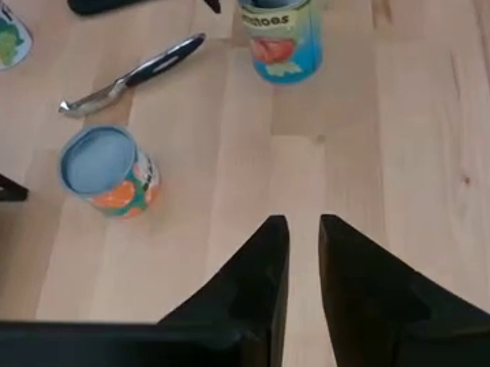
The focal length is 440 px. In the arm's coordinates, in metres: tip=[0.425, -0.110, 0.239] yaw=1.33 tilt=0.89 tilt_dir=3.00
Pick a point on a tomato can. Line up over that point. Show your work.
Tomato can: at (284, 22)
Where the gripper would land: (317, 352)
Gap right in the image ~ -0.009 m
Gap up in the image ~ 0.224 m
Image right, in the arm's axes = (cos(yaw), sin(yaw)) = (cos(1.33), sin(1.33)) = (0.238, 0.971)
Image up, in the arm's axes = (-sin(yaw), cos(yaw)) = (-0.971, 0.238)
Move = gap right * image right + gap up * image up = -0.009 * (0.238, 0.971) + 0.224 * (-0.971, 0.238) = (-0.220, 0.045) m
Goal = tip + move = (0.425, -0.110) + (-0.220, 0.045) = (0.205, -0.065) m
Length of the move = sqrt((-0.220)**2 + 0.045**2) = 0.225 m
Lined up before moving (within 0.02 m)? 0.225 >= 0.02, so no
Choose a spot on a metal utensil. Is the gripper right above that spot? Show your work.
Metal utensil: at (93, 103)
Where the gripper would land: (317, 352)
Gap right in the image ~ -0.204 m
Gap up in the image ~ 0.228 m
Image right, in the arm's axes = (cos(yaw), sin(yaw)) = (cos(1.33), sin(1.33)) = (0.238, 0.971)
Image up, in the arm's axes = (-sin(yaw), cos(yaw)) = (-0.971, 0.238)
Move = gap right * image right + gap up * image up = -0.204 * (0.238, 0.971) + 0.228 * (-0.971, 0.238) = (-0.270, -0.144) m
Goal = tip + move = (0.425, -0.110) + (-0.270, -0.144) = (0.155, -0.254) m
Length of the move = sqrt((-0.270)**2 + (-0.144)**2) = 0.306 m
Lined up (within 0.02 m)? 0.306 >= 0.02, so no
